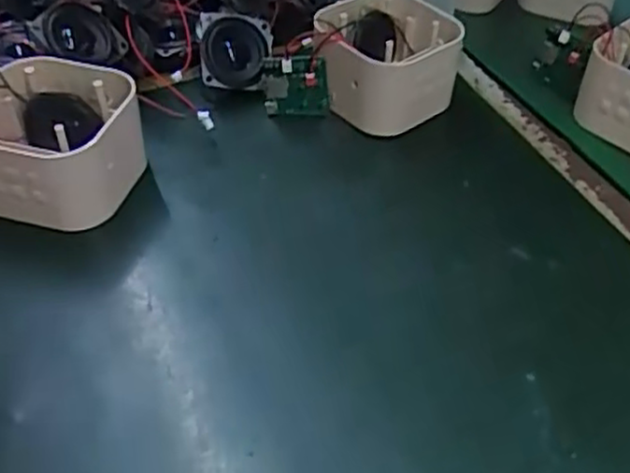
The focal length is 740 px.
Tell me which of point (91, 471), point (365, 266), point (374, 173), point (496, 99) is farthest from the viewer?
point (496, 99)

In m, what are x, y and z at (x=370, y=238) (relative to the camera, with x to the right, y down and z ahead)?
(0.033, 0.001, 0.435)

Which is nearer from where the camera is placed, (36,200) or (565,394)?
(565,394)

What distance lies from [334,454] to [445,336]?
88 millimetres

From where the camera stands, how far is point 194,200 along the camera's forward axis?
46.5 cm

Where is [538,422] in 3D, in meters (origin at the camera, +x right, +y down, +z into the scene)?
(0.110, 0.092, 0.360)

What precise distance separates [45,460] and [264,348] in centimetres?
11.2

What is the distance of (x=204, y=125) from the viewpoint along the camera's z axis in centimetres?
49.7

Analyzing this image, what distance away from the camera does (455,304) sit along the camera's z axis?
15.98 inches

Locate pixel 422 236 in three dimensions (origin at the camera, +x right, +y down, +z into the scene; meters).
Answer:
(0.066, 0.000, 0.444)

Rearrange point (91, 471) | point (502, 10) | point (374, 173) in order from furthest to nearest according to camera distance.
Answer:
point (502, 10) > point (374, 173) > point (91, 471)

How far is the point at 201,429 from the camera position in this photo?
1.167 ft

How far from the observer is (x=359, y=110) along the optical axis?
49.9 centimetres

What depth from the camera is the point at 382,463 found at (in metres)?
0.344

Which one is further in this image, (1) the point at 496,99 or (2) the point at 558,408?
(1) the point at 496,99

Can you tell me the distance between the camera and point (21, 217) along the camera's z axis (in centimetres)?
44.7

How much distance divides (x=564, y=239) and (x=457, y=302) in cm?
9.2

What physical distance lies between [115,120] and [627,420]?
320mm

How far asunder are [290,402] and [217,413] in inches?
1.39

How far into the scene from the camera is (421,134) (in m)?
0.522

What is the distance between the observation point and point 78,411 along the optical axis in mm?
359

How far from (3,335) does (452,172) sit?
0.942 feet

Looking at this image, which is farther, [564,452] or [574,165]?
[574,165]
